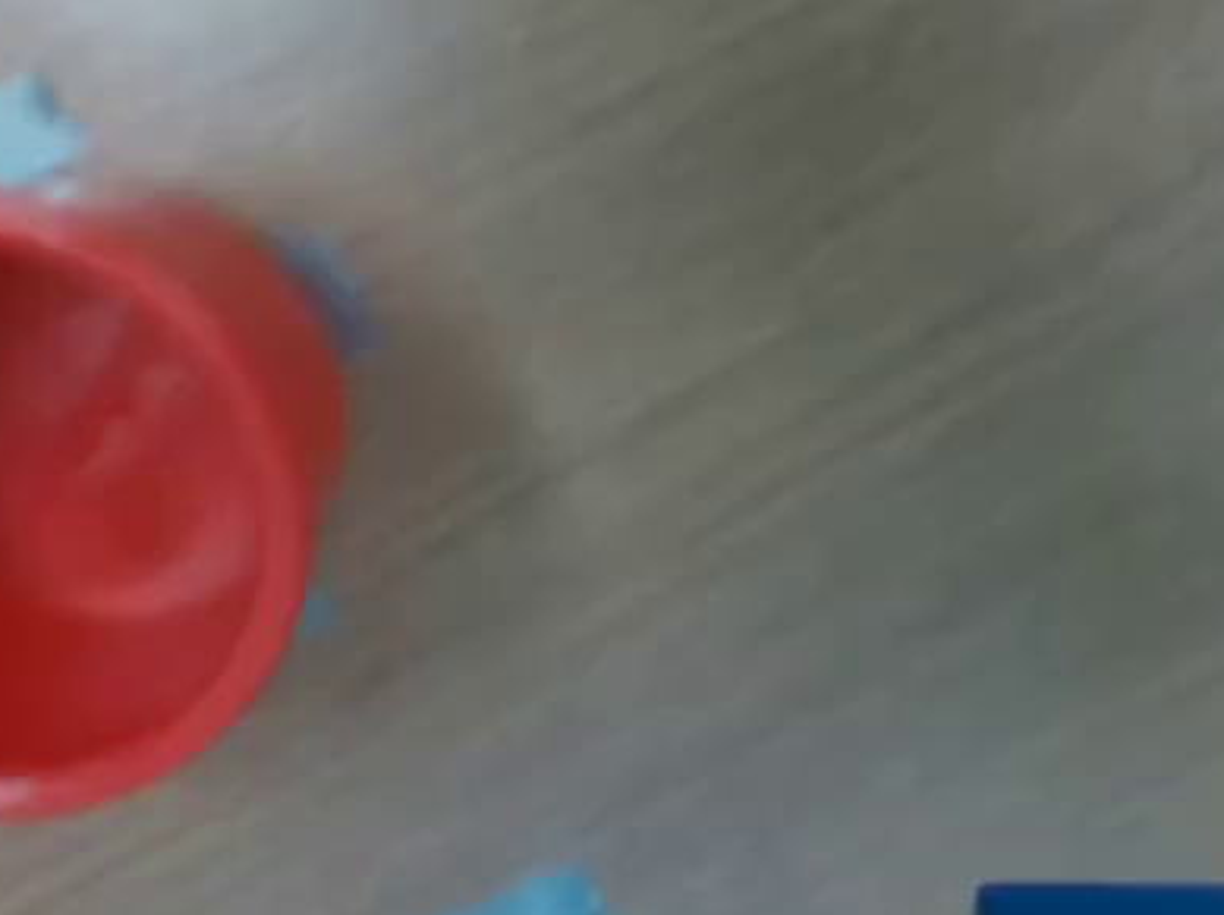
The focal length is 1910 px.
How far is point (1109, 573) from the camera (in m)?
0.356
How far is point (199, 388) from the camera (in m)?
0.338
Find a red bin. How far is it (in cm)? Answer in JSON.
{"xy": [48, 422], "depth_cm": 34.0}
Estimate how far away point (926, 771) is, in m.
0.366
